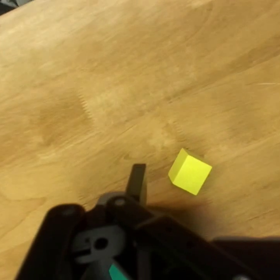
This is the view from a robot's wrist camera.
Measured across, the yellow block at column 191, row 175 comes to 4 centimetres.
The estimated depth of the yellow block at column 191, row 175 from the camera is 29 centimetres.
